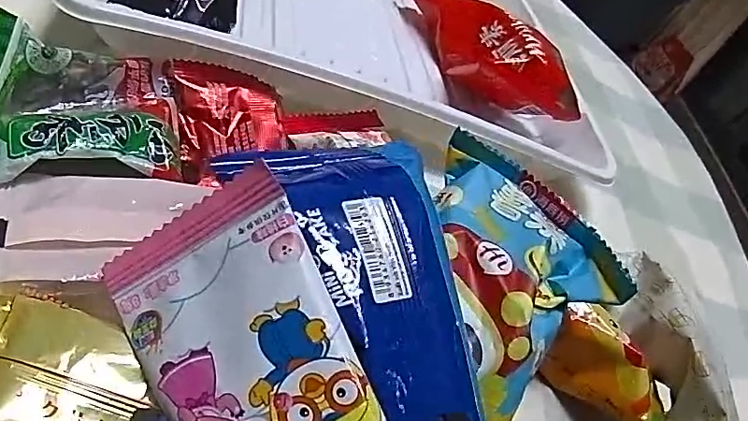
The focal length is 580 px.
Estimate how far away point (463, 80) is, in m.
0.30
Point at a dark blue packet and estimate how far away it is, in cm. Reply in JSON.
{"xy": [383, 278], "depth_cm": 13.7}
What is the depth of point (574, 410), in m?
0.22
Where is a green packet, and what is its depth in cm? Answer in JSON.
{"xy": [56, 119], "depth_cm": 16.9}
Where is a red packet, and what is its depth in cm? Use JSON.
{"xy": [500, 63], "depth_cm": 28.8}
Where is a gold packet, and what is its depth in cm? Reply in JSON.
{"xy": [28, 390], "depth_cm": 13.1}
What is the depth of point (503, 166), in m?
0.18
